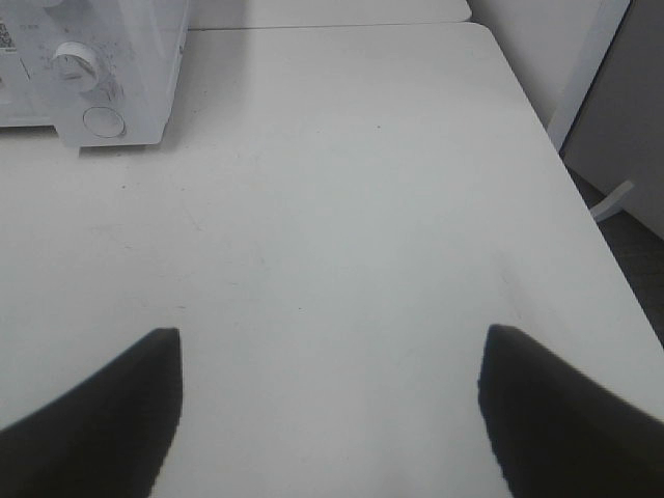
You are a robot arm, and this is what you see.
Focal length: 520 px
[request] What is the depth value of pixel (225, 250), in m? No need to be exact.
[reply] It's about 0.45 m away.
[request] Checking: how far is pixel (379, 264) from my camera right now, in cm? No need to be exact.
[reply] The camera is 44 cm from pixel (379, 264).
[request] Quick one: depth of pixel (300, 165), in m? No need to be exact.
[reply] It's about 0.52 m away.
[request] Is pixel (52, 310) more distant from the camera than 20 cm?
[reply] yes
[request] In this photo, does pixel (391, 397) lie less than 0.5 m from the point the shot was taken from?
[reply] yes
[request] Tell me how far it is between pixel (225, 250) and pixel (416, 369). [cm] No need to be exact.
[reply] It's about 19 cm.
